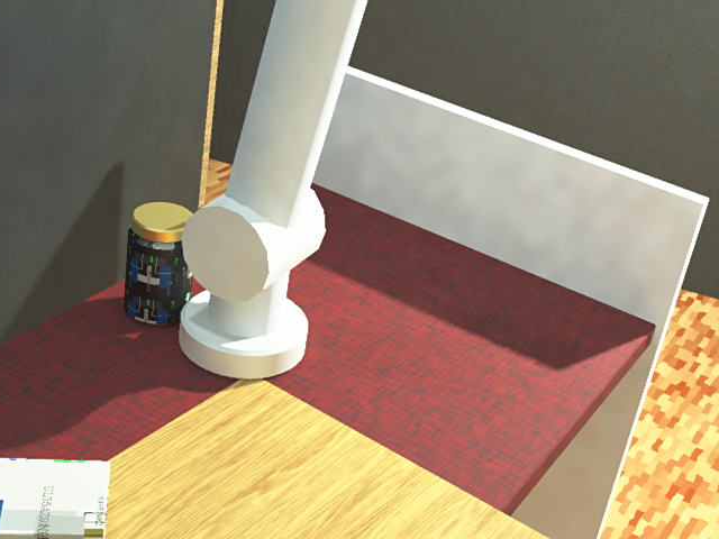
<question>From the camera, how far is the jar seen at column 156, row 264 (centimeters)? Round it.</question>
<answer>Around 123 centimetres.</answer>
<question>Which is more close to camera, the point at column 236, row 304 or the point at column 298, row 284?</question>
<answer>It's the point at column 236, row 304.</answer>
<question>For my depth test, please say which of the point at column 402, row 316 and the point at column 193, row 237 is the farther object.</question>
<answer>It's the point at column 402, row 316.</answer>
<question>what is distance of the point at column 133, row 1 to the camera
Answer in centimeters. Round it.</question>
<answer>I'd say 147 centimetres.</answer>
